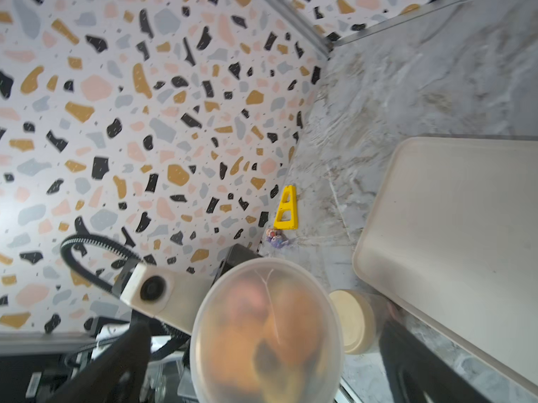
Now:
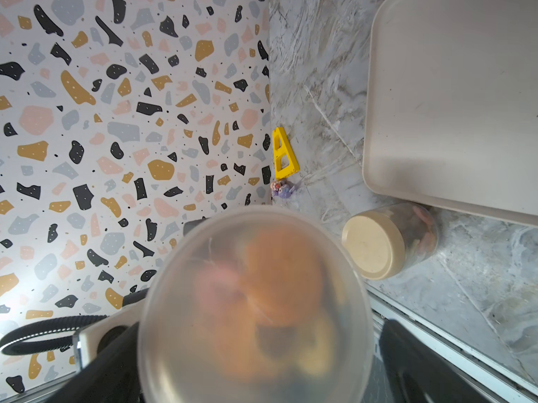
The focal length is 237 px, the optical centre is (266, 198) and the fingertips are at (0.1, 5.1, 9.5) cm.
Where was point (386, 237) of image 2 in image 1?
[362, 319]
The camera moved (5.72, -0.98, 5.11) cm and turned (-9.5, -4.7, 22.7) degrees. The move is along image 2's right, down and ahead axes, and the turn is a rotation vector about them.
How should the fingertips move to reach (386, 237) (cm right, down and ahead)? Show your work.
Match in image 1: (362, 319)
Lens distortion: small, but non-square pixels can throw off triangulation
Estimated depth ≈ 28.0 cm
Right of the camera ≈ 14.2 cm
Down from the camera ≈ 4.3 cm
From the fingertips = (right, down, depth) - fingertips = (14.2, 4.3, 28.0) - (0.1, 5.1, 9.5) = (14.1, -0.8, 18.5) cm
Between the fingers? no
